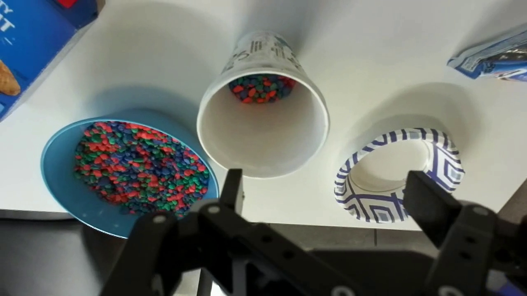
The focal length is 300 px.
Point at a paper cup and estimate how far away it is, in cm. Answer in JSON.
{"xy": [262, 138], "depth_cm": 25.8}
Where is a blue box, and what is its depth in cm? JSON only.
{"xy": [41, 25], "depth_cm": 23.7}
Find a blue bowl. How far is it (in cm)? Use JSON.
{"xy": [97, 214], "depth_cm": 35.4}
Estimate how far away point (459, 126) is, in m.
0.35
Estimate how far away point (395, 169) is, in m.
0.39
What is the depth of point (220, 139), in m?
0.23
